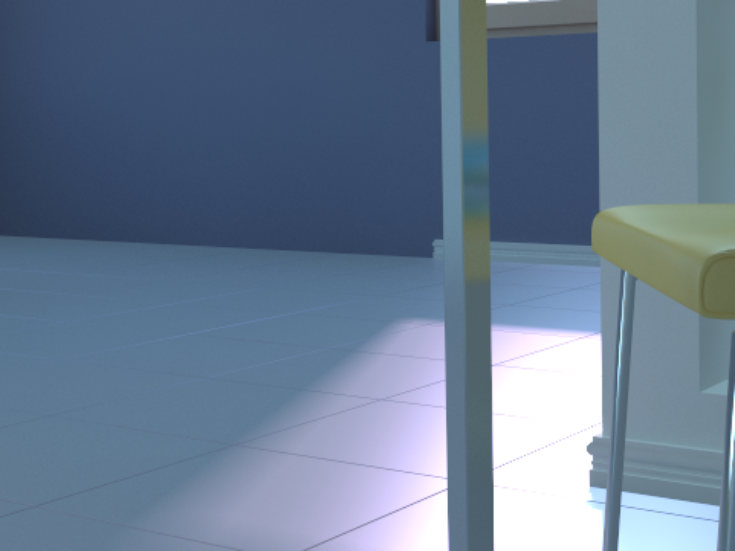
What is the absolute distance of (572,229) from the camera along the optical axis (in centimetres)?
415

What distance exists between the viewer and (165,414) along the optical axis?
2.18m

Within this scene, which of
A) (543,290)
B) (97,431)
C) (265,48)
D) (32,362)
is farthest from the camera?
(265,48)

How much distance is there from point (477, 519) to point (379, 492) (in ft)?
2.76

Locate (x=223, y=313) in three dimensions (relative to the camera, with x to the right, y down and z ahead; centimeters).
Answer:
(-34, 9, 329)

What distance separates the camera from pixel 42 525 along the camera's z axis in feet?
5.25

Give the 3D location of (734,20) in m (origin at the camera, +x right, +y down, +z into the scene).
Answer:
(0.46, -0.32, 1.65)

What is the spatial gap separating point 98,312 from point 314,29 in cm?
167

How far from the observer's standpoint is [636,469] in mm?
1647

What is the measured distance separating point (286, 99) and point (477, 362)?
400cm

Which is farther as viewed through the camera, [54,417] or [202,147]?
[202,147]

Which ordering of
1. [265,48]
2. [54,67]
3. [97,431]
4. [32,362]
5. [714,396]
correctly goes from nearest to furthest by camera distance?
1. [714,396]
2. [97,431]
3. [32,362]
4. [265,48]
5. [54,67]

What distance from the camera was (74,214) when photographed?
5.49 meters

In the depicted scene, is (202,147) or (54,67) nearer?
(202,147)

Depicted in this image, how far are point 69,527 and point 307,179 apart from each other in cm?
323

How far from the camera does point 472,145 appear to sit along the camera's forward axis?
835mm

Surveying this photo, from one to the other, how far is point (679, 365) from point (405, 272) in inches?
97.6

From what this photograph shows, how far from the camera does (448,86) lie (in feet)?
2.71

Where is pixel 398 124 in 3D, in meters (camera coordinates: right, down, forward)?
(0.10, -0.51, 4.50)

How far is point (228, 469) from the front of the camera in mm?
1826

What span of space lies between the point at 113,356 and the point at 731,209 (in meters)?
1.85

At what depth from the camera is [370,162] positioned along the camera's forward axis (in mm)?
4586
